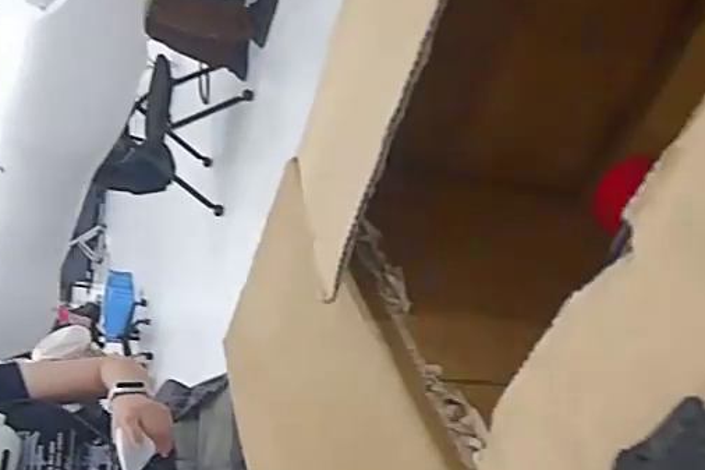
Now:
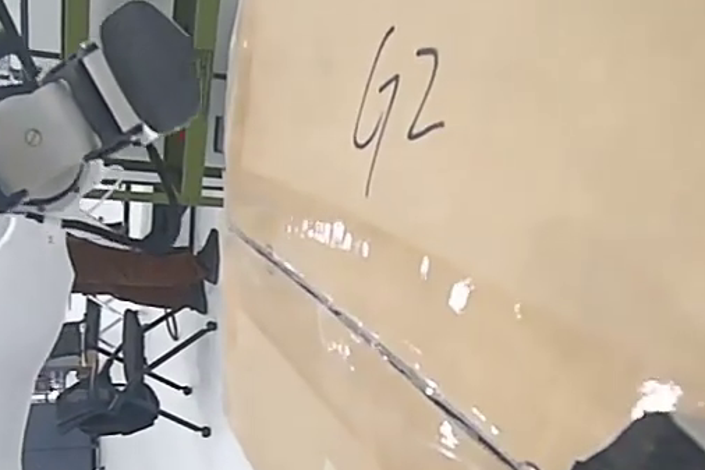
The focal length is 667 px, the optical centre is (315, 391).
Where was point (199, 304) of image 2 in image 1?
[239, 67]
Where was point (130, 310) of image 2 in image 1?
[163, 56]
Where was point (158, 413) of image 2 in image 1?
[172, 178]
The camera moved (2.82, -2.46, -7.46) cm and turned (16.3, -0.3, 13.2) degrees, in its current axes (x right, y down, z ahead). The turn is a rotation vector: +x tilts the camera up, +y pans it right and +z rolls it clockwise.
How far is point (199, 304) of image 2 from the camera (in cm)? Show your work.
Match in image 1: (239, 67)
Lens distortion: small
Without the rotation = (239, 67) rotated by (-16.3, 0.3, -13.2) degrees = (204, 299)
Parallax in x = 204 − 199 = 5 px, too small to triangulate
Depth ≈ 332.5 cm
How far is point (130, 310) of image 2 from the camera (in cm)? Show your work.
Match in image 1: (163, 56)
Lens distortion: small
Without the rotation = (163, 56) rotated by (-16.3, 0.3, -13.2) degrees = (134, 306)
Parallax in x = 134 − 130 = 4 px, too small to triangulate
Depth ≈ 349.1 cm
